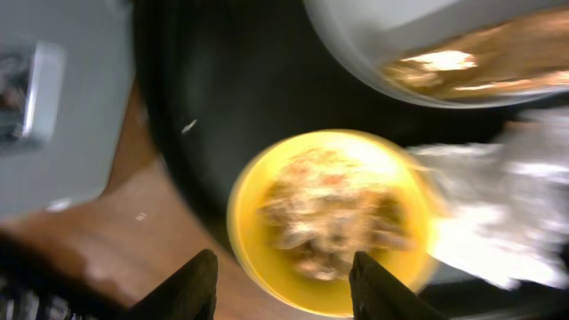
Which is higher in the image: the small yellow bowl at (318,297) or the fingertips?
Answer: the fingertips
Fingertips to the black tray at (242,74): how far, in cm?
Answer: 14.9
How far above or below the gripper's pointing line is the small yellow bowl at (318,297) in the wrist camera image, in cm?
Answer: down 8.9
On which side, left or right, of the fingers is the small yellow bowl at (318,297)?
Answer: right
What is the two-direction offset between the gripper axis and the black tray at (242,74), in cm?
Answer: left 2.9 / up 4.1
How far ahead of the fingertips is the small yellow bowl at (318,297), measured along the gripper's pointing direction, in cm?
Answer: 6.2
